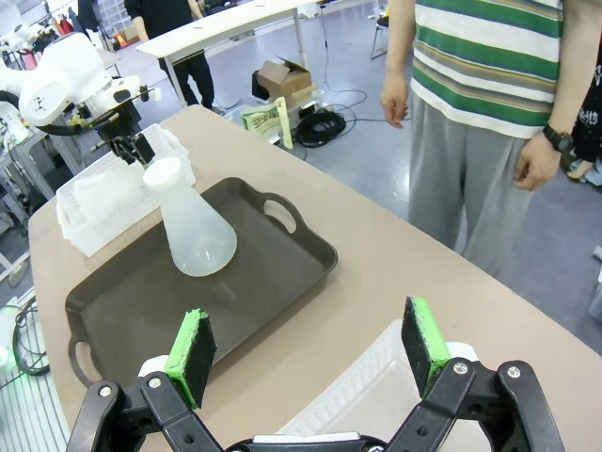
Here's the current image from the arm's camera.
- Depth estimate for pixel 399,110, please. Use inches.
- 28.4 inches or so.
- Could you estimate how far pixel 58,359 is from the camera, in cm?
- 43.6 centimeters.
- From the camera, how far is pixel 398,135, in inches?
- I'd estimate 83.0 inches.
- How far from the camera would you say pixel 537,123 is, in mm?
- It's 515 millimeters away.
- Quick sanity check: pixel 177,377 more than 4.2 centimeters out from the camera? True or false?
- true
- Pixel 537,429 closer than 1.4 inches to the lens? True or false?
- false
